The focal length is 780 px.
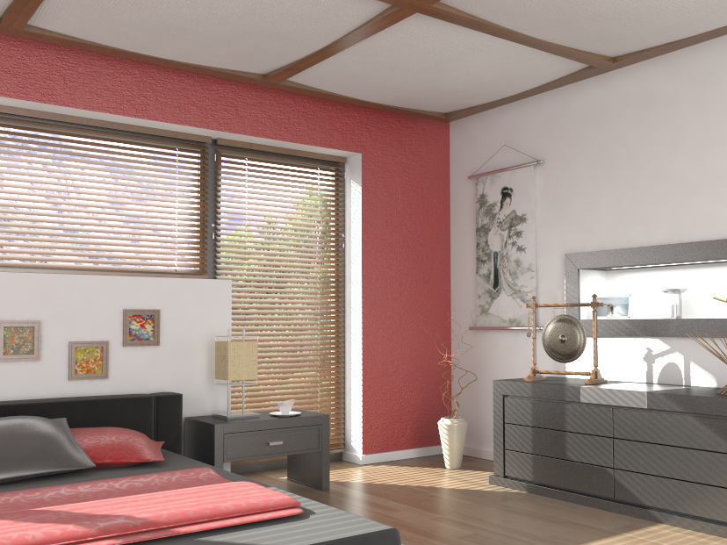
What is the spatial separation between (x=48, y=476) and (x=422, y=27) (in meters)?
2.64

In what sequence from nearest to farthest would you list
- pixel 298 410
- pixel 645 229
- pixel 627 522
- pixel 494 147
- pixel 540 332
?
pixel 627 522 < pixel 645 229 < pixel 298 410 < pixel 540 332 < pixel 494 147

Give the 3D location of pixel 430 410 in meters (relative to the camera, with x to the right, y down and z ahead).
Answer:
(0.48, 0.99, 5.55)

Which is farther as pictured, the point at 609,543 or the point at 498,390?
the point at 498,390

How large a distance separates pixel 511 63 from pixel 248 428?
242cm

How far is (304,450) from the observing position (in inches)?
170

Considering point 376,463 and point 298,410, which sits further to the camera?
point 376,463

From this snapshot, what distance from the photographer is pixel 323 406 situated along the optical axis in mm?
5248

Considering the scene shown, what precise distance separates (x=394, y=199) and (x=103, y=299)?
2154 mm

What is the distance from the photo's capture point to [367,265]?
5.31 metres

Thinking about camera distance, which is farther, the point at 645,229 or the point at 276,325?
the point at 276,325

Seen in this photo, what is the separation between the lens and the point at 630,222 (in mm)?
4457

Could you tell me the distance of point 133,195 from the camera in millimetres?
4616

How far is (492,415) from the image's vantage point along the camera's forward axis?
5.32m

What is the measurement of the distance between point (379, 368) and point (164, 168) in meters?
1.92

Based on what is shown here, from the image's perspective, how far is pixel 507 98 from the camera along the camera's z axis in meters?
4.92

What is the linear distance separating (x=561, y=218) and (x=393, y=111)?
4.34 ft

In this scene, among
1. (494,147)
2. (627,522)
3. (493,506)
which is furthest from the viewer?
(494,147)

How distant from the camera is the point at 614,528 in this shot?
349cm

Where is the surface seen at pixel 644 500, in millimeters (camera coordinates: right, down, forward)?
(1350, 1095, 3668)

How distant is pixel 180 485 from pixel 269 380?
7.19 ft

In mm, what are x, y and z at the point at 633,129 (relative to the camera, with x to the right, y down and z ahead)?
(1564, -829, 4467)

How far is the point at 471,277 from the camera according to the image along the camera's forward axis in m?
5.55
